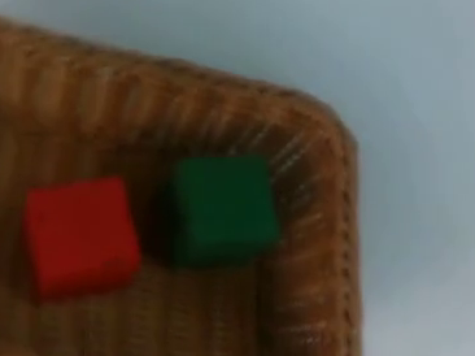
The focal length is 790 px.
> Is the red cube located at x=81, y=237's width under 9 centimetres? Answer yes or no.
Yes.
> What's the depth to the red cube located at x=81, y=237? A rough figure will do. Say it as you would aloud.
Thirty-nine centimetres.
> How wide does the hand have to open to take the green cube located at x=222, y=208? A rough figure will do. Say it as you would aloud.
Five centimetres.
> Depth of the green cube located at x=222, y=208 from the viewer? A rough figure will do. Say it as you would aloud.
Forty-two centimetres.
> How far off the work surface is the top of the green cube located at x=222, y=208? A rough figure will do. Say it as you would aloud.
Seven centimetres.
